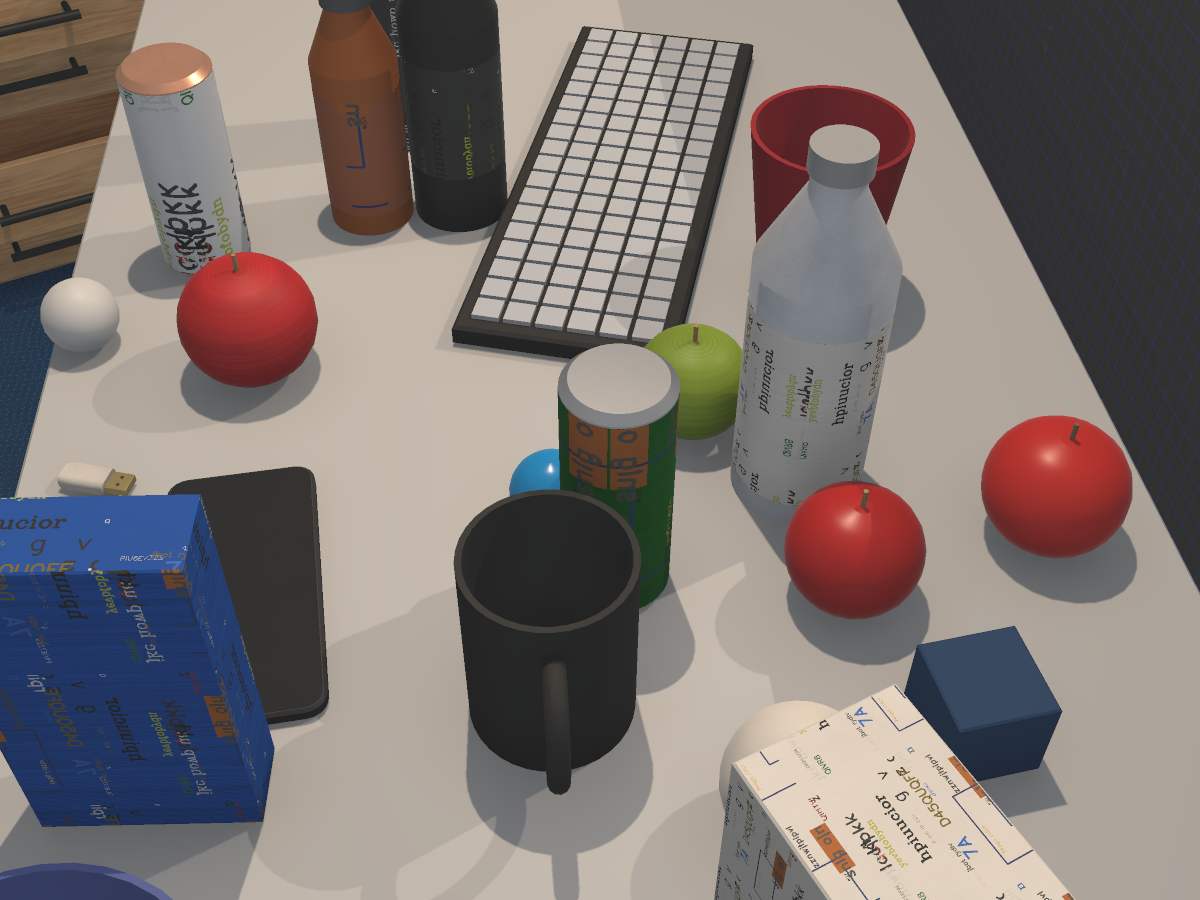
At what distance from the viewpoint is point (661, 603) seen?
0.689 meters

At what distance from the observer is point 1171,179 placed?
33.08 inches

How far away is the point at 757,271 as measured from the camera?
639mm

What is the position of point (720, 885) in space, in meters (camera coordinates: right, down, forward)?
(0.040, 0.145, 0.468)

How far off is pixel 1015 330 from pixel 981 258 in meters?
0.070

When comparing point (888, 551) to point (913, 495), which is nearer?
point (888, 551)

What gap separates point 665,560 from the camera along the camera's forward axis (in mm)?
673

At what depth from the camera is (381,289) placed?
0.859 meters

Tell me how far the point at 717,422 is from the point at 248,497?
9.72 inches

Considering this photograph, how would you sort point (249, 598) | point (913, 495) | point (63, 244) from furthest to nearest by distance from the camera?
point (63, 244), point (913, 495), point (249, 598)

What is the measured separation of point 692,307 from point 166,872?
43.9cm

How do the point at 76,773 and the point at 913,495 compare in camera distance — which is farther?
the point at 913,495

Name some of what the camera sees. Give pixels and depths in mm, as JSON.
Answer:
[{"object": "mug", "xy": [549, 585], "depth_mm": 646}, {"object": "box", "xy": [125, 666], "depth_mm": 522}]

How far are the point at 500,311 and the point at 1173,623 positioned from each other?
1.307 feet

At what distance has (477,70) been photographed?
0.824 metres

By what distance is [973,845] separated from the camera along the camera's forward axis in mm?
400

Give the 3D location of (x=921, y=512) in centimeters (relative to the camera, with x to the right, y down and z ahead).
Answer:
(16.7, 3.3, 73.2)

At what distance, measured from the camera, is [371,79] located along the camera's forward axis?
82.2 cm
